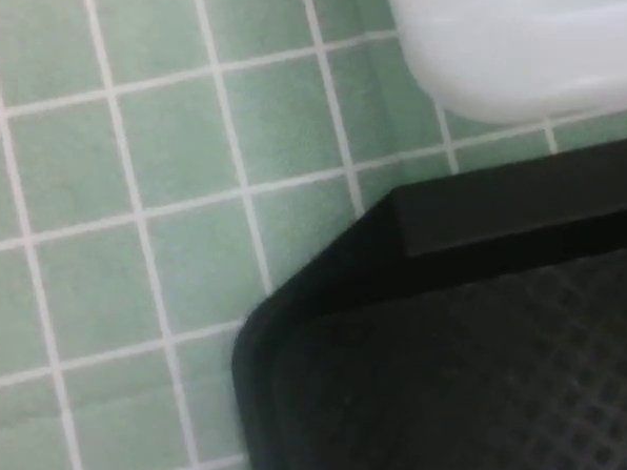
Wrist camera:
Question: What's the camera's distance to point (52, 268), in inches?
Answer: roughly 14.3 inches

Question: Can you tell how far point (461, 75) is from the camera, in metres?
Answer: roughly 0.226 metres

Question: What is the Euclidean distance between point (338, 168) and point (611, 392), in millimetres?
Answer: roughly 134 millimetres

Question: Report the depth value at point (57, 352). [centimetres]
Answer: roughly 35.8 centimetres

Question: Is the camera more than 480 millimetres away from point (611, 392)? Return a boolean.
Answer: false

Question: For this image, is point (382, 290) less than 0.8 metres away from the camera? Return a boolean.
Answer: true

